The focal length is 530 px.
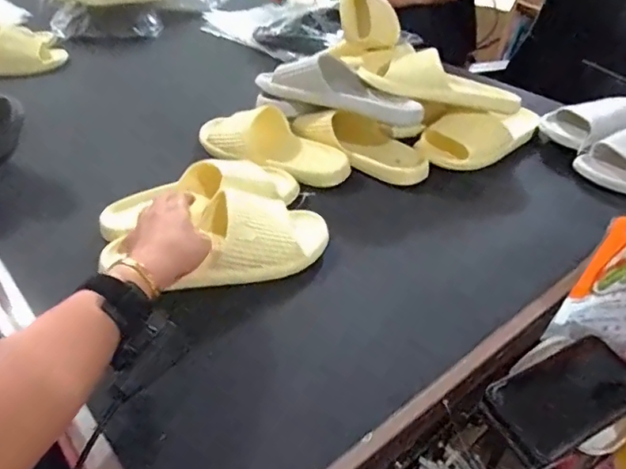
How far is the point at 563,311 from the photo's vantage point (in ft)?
1.839

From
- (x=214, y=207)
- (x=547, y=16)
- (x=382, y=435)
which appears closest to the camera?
(x=382, y=435)

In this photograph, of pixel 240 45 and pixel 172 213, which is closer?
pixel 172 213

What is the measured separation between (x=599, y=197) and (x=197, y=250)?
0.552 m

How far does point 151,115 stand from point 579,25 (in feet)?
3.678

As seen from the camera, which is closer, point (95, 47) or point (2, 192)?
point (2, 192)

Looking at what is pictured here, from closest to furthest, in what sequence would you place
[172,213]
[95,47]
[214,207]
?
[172,213], [214,207], [95,47]

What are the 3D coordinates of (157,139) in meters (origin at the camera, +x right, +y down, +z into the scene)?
(-0.445, -0.271, 1.493)

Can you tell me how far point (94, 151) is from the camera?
1.397 metres

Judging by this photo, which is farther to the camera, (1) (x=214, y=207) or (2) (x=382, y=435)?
(1) (x=214, y=207)

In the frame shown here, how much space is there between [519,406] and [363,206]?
11.74 inches

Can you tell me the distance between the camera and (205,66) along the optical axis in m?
1.395

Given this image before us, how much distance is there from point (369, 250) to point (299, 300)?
0.120m

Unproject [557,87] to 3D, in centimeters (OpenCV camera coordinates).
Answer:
(62.4, -37.7, 137.1)

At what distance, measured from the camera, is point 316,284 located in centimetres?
58.8

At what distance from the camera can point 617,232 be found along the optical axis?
19.53 inches

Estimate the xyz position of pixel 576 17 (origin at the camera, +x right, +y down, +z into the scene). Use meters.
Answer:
(0.651, -0.537, 1.328)

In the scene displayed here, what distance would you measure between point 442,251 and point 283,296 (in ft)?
0.701

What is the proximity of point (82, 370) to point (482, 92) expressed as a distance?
0.658 meters

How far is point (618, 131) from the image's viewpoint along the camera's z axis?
0.770 m

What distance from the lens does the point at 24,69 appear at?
1.041 m

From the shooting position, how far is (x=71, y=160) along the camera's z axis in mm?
1362

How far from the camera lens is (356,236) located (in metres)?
0.650
